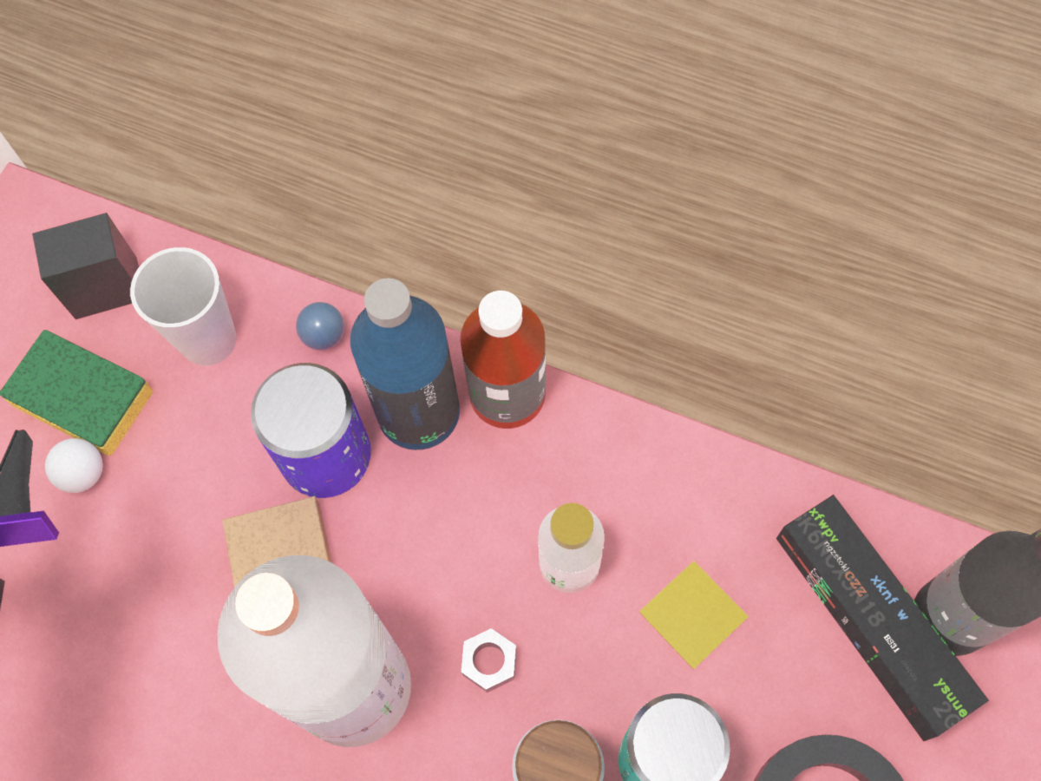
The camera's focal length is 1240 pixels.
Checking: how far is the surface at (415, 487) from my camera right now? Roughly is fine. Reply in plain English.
The camera sees the surface at (415, 487) at a depth of 0.99 m.
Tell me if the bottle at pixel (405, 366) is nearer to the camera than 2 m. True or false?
true
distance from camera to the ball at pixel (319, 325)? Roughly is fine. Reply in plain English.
The ball at pixel (319, 325) has a depth from the camera of 1.00 m.
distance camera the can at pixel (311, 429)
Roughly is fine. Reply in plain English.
The can at pixel (311, 429) sits 0.89 m from the camera.
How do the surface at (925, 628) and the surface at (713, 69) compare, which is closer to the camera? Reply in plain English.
Between the surface at (713, 69) and the surface at (925, 628), the nearer to the camera turns out to be the surface at (925, 628).
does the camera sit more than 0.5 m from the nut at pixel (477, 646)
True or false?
true
